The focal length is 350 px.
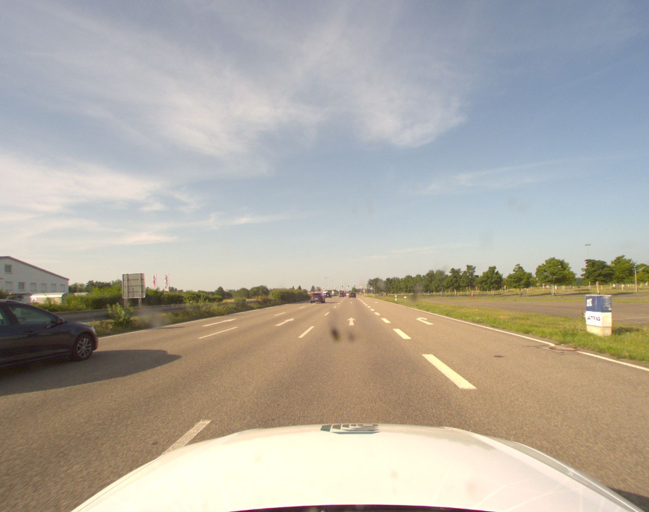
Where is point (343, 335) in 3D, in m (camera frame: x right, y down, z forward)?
(0.71, 2.83, 12.36)

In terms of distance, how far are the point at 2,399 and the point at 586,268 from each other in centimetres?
6790

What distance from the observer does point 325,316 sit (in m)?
22.4

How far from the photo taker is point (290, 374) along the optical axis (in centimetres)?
658

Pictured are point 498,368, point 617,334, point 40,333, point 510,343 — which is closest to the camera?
point 498,368

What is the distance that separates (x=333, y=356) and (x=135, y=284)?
116 ft

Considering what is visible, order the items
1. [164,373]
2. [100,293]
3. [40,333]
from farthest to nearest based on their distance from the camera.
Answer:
[100,293] → [40,333] → [164,373]

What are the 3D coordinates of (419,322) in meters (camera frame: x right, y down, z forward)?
(4.76, 3.28, 17.14)

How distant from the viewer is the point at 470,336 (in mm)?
11306

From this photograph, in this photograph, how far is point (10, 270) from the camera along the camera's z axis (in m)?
56.0

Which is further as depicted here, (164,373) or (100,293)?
(100,293)

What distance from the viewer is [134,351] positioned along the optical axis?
9.77m

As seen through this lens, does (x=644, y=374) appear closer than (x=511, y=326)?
Yes

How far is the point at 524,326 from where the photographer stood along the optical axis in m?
13.9

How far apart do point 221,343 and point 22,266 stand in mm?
65043

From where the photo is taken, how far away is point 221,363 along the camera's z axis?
7.73 meters

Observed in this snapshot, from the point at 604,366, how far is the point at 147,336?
549 inches

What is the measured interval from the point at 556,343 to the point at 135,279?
38.4 meters

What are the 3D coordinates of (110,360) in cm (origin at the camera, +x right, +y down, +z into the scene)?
(-504, 247, 847)

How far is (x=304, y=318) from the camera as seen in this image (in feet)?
69.3

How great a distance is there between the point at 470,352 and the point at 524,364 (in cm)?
162

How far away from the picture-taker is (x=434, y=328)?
14097 mm

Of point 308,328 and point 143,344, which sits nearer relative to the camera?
point 143,344
